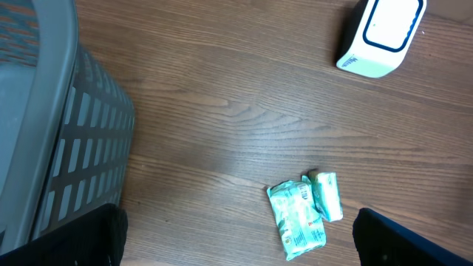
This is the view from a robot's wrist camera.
Operator: Which would be closer to the fingertips, the grey slatted basket at <83, 167> or the packet at <299, 224>?
Robot: the grey slatted basket
